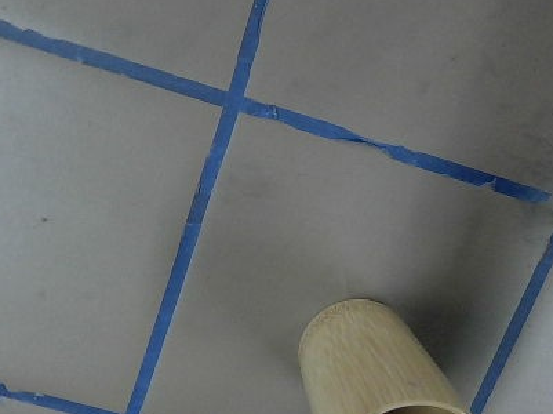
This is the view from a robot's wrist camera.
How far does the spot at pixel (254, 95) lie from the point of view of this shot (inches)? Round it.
16 in
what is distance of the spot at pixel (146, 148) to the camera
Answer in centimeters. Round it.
40 cm
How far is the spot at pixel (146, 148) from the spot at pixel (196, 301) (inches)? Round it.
4 in
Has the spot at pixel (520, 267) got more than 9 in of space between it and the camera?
yes
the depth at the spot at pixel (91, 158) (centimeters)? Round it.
40 cm
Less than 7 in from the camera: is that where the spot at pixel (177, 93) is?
no
